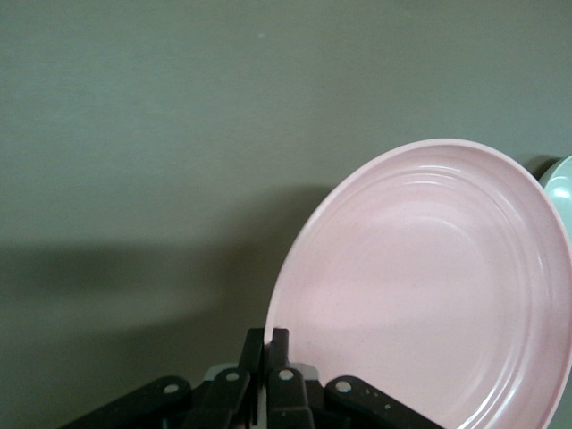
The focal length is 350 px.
Input: what depth is pixel x=311, y=336 at
Tell me briefly.
Output: Maybe 156mm.
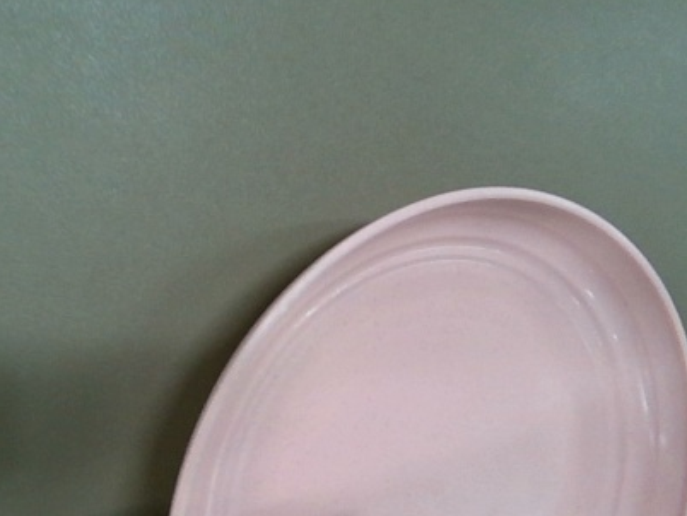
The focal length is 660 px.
Input: what depth is pixel x=588, y=207 at
Tell me briefly.
Output: Maybe 250mm.
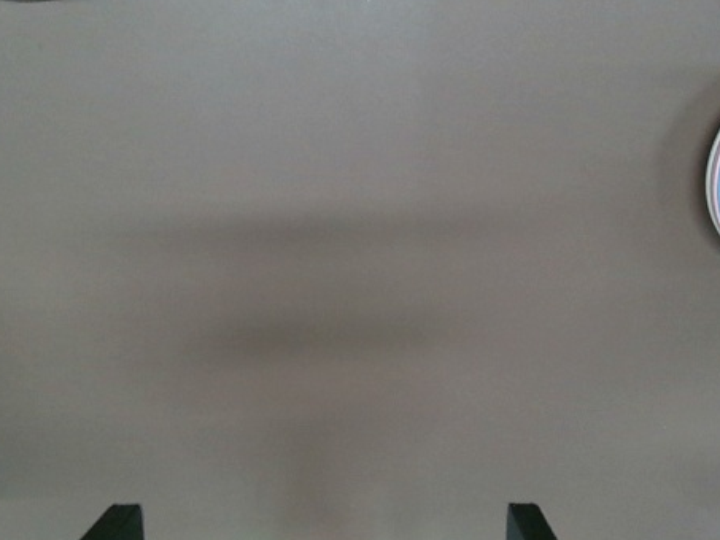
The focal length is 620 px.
Input: what depth is pixel x=320, y=505 at
Tell me briefly.
Output: Maybe 670mm.
